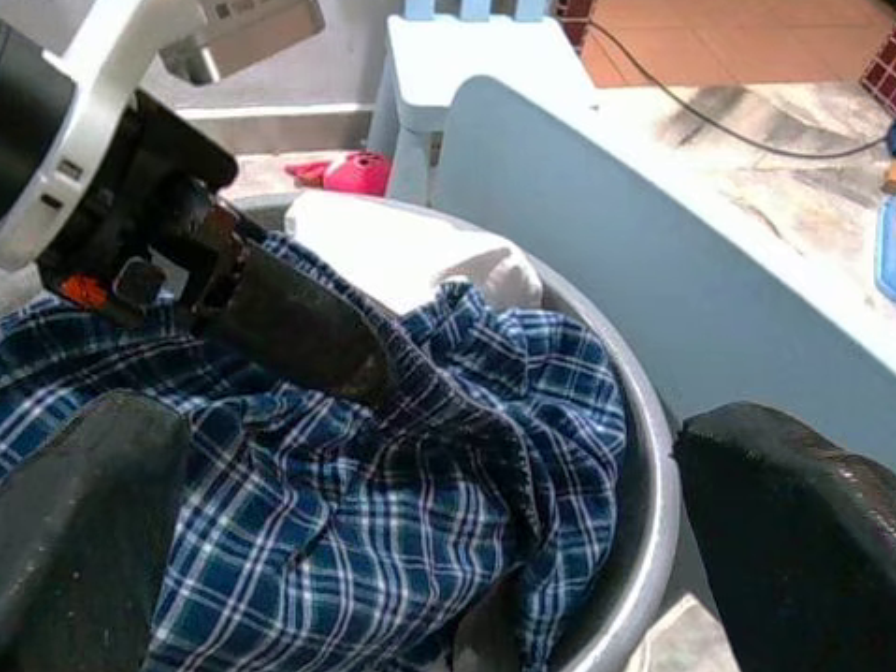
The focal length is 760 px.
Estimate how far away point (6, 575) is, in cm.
6.2
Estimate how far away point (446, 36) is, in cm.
108.1
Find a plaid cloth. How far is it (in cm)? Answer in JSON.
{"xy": [343, 528], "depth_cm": 28.5}
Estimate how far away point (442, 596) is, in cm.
29.0
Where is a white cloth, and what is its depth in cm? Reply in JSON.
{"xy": [397, 253], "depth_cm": 37.2}
